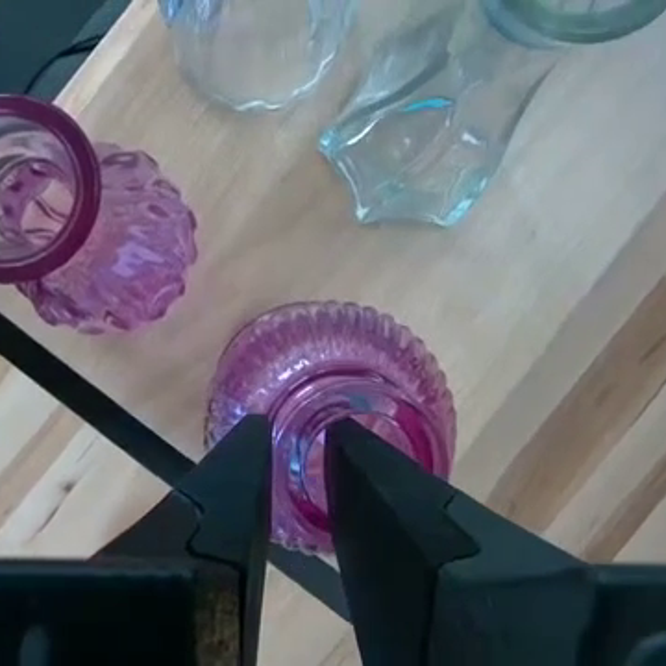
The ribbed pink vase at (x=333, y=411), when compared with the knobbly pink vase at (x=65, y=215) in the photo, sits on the right.
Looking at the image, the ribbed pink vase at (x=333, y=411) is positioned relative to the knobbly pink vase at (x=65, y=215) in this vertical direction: down.
